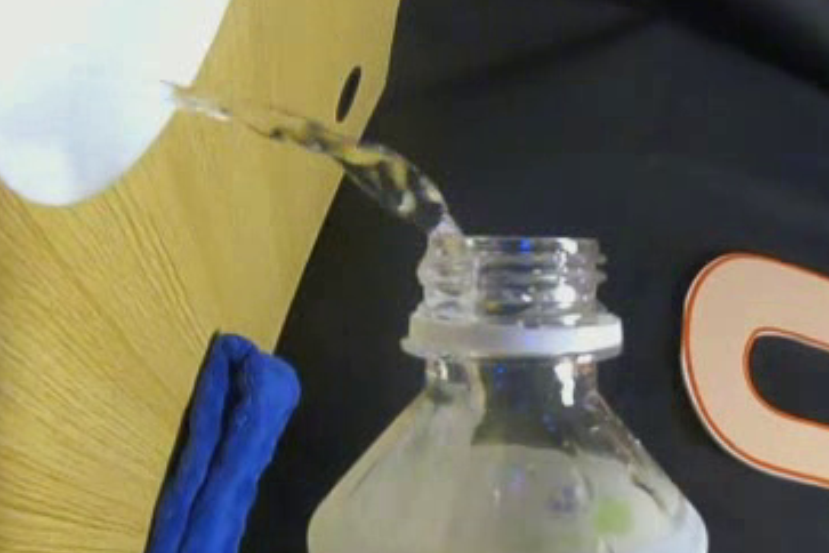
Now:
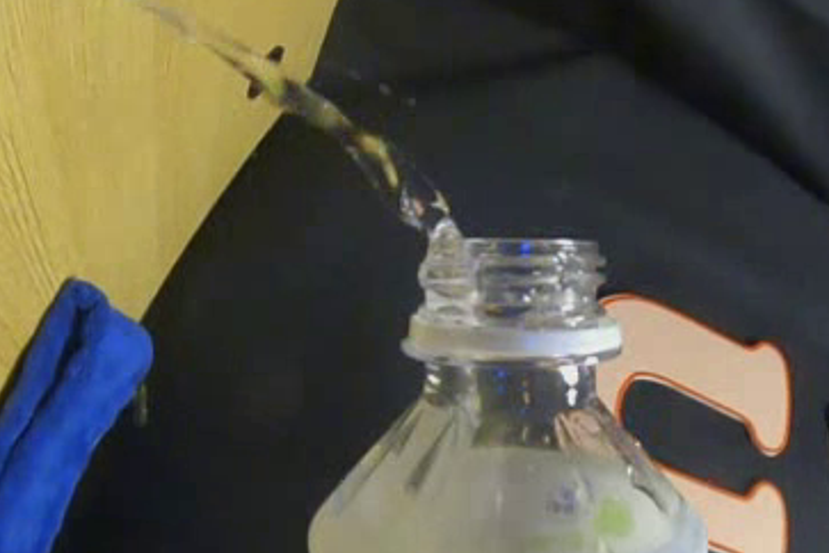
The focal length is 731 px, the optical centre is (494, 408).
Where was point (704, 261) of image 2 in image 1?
[799, 208]
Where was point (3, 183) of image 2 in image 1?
[151, 265]
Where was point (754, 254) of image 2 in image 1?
out of view
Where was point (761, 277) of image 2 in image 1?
out of view
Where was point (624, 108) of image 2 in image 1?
[695, 68]
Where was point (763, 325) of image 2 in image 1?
out of view
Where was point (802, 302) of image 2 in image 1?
out of view
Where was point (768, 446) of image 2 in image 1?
out of view
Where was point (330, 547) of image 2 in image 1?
on the gripper
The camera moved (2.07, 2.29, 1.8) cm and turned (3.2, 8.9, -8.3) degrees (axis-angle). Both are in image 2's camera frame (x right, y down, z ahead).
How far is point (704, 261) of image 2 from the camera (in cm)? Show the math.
Match in image 1: (799, 208)
Lens distortion: too large to triangulate
Depth ≈ 76.2 cm
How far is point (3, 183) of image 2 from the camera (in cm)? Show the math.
Match in image 1: (151, 265)
Lens distortion: too large to triangulate
Depth ≈ 19.8 cm
